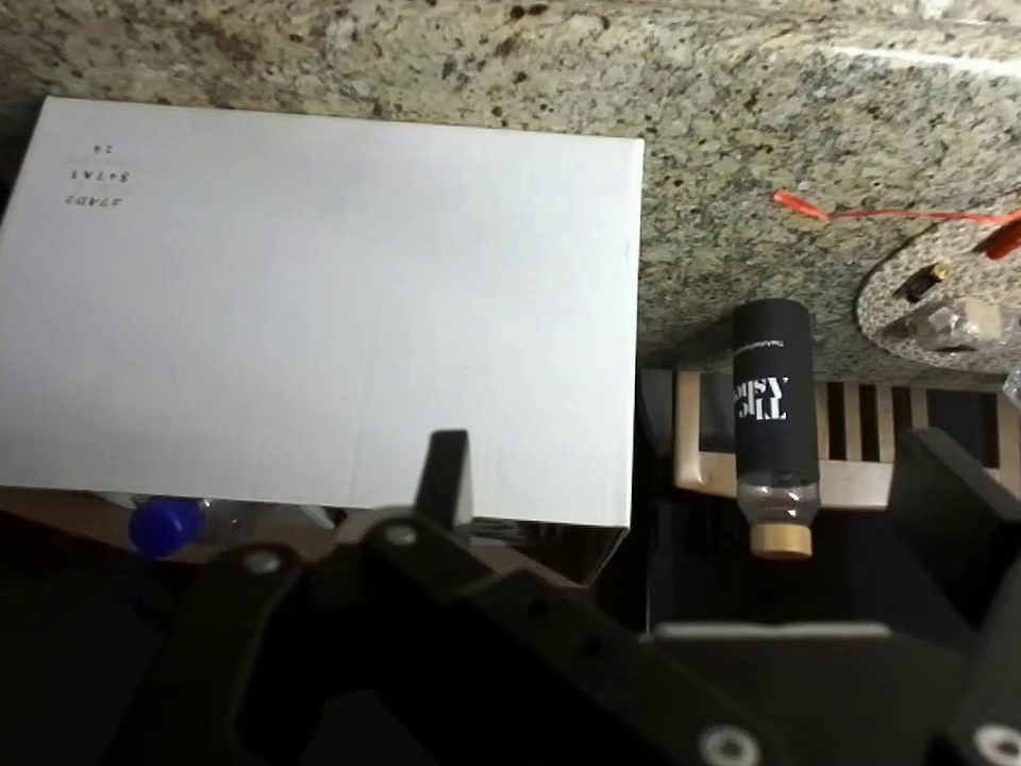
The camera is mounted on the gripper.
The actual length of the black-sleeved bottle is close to 0.235 m.
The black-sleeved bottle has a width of 0.069 m.
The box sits 0.457 m from the camera.
